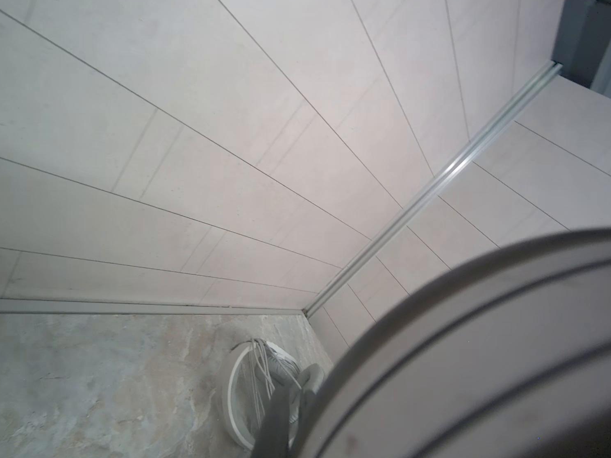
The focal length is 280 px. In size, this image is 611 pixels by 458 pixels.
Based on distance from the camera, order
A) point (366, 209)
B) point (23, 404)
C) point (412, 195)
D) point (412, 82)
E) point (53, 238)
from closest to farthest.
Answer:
point (23, 404)
point (53, 238)
point (412, 82)
point (366, 209)
point (412, 195)

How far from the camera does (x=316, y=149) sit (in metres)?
0.532

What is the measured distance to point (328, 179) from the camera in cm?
60.8

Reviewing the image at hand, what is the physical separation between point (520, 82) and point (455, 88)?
0.273 metres

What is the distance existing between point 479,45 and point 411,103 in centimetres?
16.3

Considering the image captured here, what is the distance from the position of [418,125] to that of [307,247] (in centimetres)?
37.9

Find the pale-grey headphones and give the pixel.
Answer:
(245, 391)

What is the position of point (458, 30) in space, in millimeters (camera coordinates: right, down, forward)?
(272, -331, 529)

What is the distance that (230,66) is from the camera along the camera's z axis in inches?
14.02

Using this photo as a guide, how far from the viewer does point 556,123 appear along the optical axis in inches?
29.07

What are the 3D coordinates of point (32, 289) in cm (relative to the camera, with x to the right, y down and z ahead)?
(-41.5, 8.6, 38.9)

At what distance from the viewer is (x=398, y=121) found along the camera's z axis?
1.988ft

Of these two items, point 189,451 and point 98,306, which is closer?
point 189,451

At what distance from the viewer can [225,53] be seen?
0.343 m

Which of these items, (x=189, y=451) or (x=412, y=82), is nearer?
(x=189, y=451)

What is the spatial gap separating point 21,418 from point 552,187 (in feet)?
3.493

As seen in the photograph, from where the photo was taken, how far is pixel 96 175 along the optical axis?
0.347m

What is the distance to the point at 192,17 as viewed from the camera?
304 millimetres
